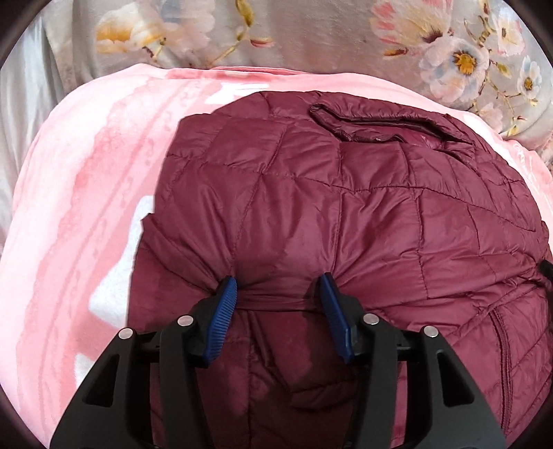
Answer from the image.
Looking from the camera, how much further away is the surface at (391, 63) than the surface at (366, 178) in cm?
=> Roughly 14.0 centimetres.
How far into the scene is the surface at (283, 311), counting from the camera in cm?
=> Roughly 11.0 centimetres.
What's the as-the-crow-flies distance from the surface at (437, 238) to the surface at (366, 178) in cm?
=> Roughly 7.4 centimetres.
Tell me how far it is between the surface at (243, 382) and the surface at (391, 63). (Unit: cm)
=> Roughly 52.5 centimetres.
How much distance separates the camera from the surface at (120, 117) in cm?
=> Roughly 20.7 centimetres.
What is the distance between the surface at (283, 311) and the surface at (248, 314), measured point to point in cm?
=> Roughly 2.0 centimetres.
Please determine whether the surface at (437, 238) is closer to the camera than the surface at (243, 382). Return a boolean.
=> False
